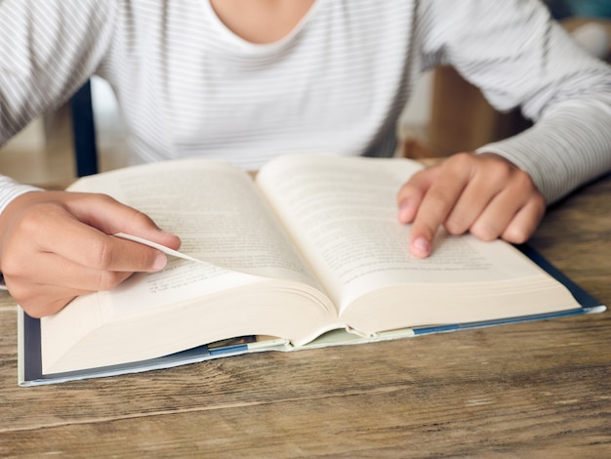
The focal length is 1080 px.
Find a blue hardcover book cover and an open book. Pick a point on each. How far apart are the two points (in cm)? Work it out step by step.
Blue hardcover book cover: pixel (272, 343), depth: about 59.1 cm
Open book: pixel (281, 269), depth: about 59.6 cm
Difference across the image: about 4.1 cm
Depth difference = 59.6 - 59.1 = 0.5 cm
Total distance = sqrt(difference across the image^2 + depth difference^2) = sqrt(4.1^2 + 0.5^2) = 4.1 cm
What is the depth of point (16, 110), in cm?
81.1
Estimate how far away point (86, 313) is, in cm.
57.6
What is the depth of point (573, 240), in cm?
74.1
